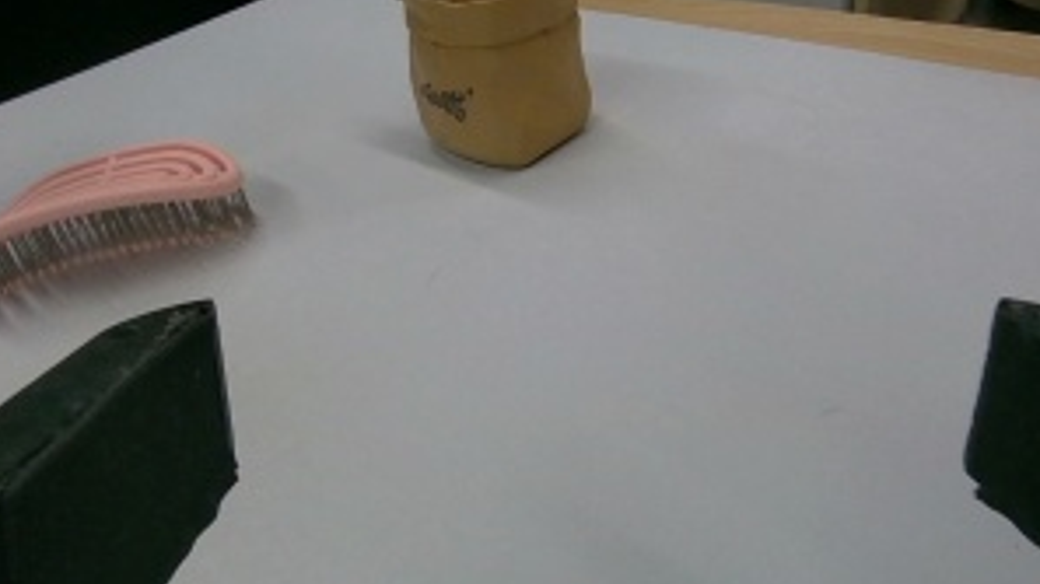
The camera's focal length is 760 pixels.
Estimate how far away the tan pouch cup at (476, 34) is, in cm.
32.9
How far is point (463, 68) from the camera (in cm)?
31.6
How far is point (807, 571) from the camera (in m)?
0.17
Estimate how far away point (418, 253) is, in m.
0.30
